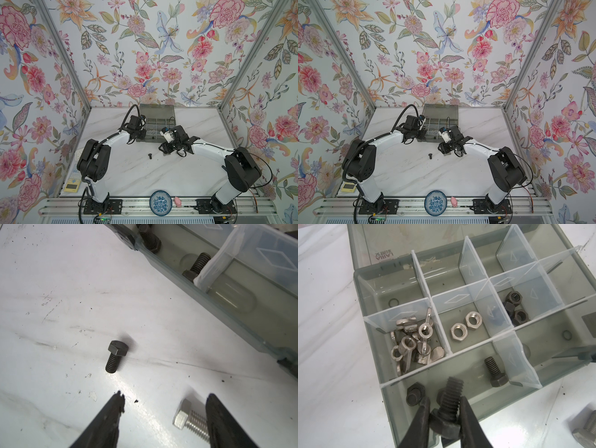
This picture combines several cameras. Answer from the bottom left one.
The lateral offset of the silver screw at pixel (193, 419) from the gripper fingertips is 29 millimeters right.
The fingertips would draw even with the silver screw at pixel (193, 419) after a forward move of 21 millimeters.
